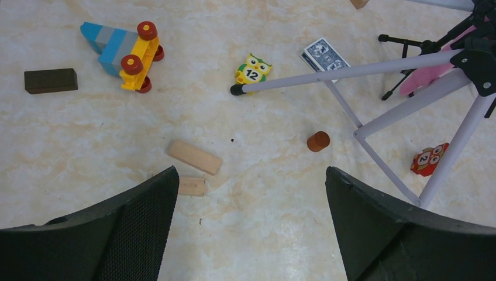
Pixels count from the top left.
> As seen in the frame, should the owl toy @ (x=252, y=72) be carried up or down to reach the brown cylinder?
Down
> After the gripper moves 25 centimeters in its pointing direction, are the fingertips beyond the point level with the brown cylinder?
Yes
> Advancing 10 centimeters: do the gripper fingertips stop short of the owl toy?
Yes
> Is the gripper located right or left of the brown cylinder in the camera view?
Left
